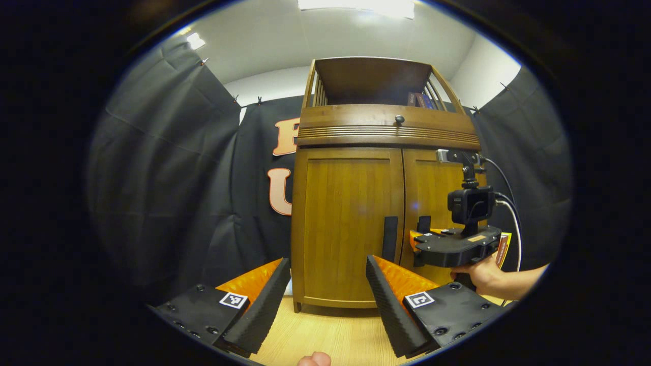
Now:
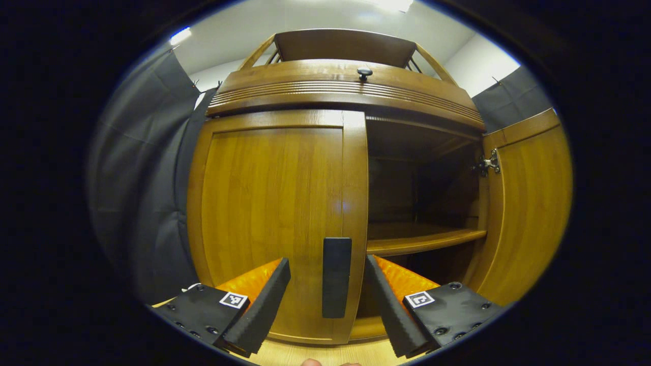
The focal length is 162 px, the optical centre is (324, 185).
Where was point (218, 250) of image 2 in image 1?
[314, 233]
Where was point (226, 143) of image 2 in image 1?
[319, 167]
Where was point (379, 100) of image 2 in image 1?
[409, 140]
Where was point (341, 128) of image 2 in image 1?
[387, 160]
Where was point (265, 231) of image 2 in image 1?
[349, 218]
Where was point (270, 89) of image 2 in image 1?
[341, 131]
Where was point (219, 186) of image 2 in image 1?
[318, 193]
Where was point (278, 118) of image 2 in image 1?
[349, 153]
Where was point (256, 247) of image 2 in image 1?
[342, 228]
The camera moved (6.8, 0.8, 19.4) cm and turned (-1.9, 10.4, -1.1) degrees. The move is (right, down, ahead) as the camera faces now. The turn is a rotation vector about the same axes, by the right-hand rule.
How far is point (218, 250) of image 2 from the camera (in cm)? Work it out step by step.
In image 1: (314, 233)
Lens distortion: too large to triangulate
Depth by eye ≈ 19.9 cm
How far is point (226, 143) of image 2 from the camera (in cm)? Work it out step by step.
In image 1: (319, 167)
Lens distortion: too large to triangulate
Depth by eye ≈ 21.9 cm
